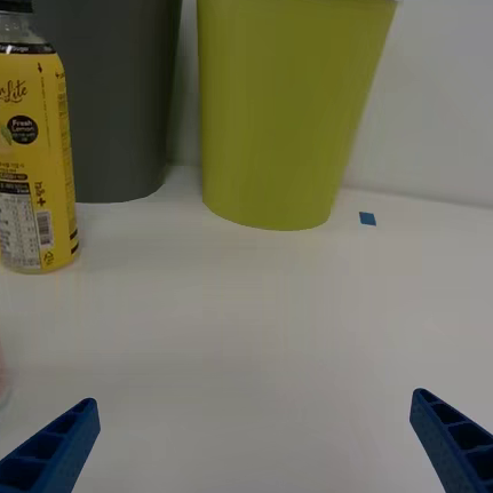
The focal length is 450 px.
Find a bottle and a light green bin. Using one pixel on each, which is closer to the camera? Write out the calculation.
Bottle: at (28, 162), depth ≈ 31.5 cm
Light green bin: at (283, 94), depth ≈ 40.8 cm
Depths: 31.5 < 40.8
Closer to the camera: bottle
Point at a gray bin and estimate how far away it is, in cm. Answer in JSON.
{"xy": [117, 42], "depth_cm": 41.2}
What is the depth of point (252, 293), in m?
0.381
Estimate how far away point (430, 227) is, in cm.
55.6
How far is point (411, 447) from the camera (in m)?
0.262
